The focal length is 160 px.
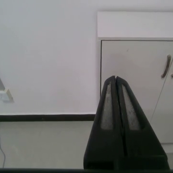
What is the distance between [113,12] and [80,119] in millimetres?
843

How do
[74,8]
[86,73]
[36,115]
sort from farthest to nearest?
[36,115] > [86,73] > [74,8]

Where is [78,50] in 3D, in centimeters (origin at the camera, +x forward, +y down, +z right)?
(88.7, -20.2, -3.9)

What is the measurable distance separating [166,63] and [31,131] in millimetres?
1080

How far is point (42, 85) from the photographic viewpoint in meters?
1.072

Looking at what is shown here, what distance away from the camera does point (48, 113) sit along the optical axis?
1.257 meters

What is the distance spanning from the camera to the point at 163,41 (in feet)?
1.656

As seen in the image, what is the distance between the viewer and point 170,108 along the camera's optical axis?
2.407ft

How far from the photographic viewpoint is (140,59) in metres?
0.551

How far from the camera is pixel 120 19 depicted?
2.051 feet

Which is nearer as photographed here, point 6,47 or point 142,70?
point 142,70

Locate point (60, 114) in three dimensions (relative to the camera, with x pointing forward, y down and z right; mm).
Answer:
(1259, 216, -201)

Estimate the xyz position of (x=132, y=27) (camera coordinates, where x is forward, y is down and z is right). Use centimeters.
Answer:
(56.3, -21.7, 16.8)

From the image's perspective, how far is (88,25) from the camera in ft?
2.602

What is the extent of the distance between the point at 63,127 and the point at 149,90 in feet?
2.652

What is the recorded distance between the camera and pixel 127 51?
0.529 metres

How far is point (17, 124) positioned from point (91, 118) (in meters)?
0.580

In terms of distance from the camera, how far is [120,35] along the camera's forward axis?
1.641 feet

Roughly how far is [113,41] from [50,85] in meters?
0.669

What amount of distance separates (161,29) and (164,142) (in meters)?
0.704

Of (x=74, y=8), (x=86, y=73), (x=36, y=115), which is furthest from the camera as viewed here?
(x=36, y=115)

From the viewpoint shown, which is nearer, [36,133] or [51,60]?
[51,60]

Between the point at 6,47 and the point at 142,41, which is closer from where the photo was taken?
the point at 142,41
